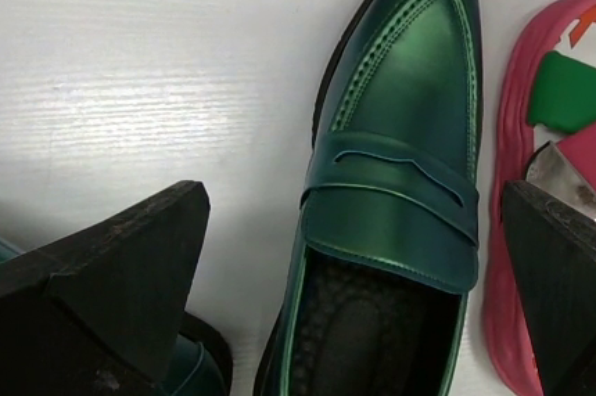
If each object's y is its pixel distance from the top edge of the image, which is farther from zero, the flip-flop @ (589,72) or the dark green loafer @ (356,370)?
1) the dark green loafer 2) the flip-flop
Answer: 1) the dark green loafer
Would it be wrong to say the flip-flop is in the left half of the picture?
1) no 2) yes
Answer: 2) yes
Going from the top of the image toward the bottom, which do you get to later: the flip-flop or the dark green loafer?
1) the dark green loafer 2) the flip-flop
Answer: 1) the dark green loafer
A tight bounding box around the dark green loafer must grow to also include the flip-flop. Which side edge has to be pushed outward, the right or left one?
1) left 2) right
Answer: 2) right
